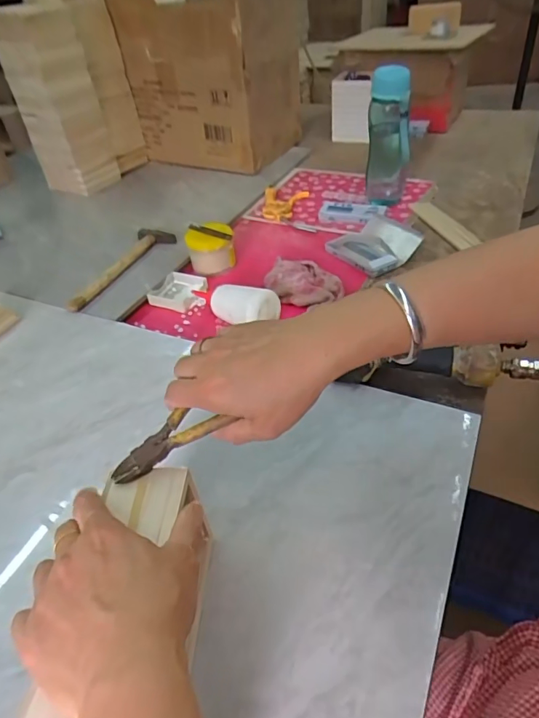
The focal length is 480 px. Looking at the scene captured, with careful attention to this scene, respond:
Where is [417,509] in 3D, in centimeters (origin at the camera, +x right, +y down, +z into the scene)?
(13.5, 13.7, 43.3)

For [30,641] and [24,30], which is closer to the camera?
[30,641]

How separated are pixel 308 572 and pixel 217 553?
8.1 cm

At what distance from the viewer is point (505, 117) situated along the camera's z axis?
1.284 meters

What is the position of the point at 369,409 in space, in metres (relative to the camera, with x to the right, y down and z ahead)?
(0.114, 0.057, 0.537)

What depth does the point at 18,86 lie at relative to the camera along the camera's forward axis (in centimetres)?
95.0

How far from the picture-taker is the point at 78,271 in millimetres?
831

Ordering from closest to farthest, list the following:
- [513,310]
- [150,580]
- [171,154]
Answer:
[150,580], [513,310], [171,154]

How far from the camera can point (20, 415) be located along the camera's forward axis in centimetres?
57.4

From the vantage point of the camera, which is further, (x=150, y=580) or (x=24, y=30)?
(x=24, y=30)

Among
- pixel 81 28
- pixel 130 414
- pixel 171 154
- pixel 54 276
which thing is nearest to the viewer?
pixel 130 414

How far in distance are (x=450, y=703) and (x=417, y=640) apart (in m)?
0.080

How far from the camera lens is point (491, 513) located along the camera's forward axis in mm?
766

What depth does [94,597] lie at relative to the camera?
0.260 meters

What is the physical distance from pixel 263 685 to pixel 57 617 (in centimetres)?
16.5

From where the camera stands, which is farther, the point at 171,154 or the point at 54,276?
the point at 171,154

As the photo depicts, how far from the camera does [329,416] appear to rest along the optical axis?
533 millimetres

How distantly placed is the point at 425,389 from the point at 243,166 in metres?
0.784

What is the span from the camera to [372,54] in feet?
4.112

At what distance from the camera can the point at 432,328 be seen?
319mm

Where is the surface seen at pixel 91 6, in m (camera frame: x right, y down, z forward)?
(-0.362, -0.718, 0.969)

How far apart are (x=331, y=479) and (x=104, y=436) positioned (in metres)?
0.255

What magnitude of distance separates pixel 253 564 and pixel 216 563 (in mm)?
32
